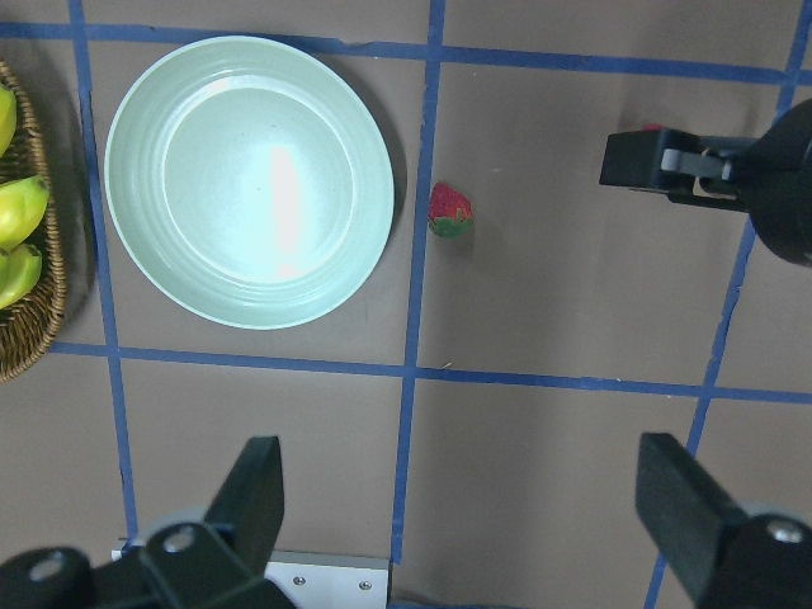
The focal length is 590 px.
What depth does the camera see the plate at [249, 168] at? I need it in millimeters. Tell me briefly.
From the viewpoint of this photo, the plate at [249, 168] is 415mm away.
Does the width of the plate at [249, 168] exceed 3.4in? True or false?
true
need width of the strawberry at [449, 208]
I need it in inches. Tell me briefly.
Edge to edge, the strawberry at [449, 208] spans 1.1in.
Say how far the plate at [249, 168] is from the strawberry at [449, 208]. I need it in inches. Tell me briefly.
Measured point to point, the plate at [249, 168] and the strawberry at [449, 208] are 5.7in apart.
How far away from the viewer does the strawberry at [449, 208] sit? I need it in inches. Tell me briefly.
The distance between the lens and the strawberry at [449, 208] is 15.7in.
